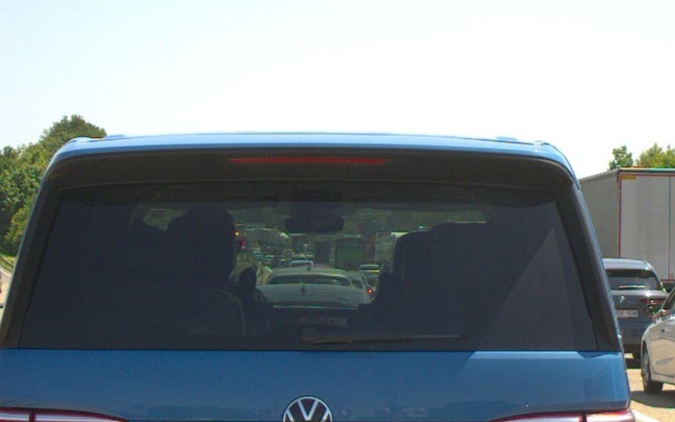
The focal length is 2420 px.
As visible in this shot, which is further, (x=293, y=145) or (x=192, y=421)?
(x=293, y=145)

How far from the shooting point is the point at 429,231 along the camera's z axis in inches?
247

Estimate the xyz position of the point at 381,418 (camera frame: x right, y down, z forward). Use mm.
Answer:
(114, 536, 6288)

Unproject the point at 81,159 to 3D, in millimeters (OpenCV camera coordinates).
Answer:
(-673, -134, 6376)

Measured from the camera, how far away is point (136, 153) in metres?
6.52

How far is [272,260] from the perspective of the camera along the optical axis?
6.37 m

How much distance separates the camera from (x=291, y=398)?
6.22 metres

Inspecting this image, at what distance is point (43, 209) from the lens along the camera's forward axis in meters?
6.37

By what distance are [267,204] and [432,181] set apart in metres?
0.44

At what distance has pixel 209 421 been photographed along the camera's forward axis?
20.2ft

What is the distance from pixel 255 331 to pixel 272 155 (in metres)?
0.47

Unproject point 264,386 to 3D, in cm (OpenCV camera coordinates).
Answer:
(-19, 45, 621)

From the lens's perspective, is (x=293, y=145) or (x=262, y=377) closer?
(x=262, y=377)

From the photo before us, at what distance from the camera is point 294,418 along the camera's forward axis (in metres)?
6.20

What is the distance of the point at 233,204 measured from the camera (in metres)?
6.38

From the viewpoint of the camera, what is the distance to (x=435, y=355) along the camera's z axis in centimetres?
619

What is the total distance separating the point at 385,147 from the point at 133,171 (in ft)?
2.71

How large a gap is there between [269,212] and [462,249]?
0.51 meters

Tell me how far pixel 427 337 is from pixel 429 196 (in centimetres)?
36

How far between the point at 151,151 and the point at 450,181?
80cm
